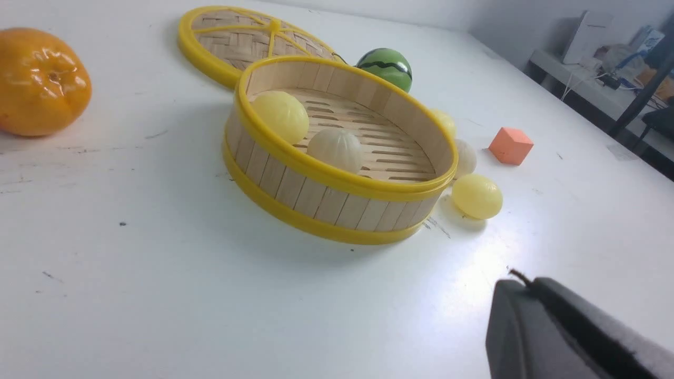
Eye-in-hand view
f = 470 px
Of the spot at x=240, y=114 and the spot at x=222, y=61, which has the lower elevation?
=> The spot at x=222, y=61
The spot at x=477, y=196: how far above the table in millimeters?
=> 30 mm
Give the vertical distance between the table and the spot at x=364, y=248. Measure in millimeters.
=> 0 mm
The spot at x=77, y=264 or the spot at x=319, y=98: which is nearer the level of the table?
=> The spot at x=77, y=264
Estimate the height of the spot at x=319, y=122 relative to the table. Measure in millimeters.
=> 30 mm
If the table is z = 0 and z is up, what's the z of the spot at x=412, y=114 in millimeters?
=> 53 mm
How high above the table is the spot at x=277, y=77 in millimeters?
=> 47 mm
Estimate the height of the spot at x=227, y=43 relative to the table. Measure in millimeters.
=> 27 mm
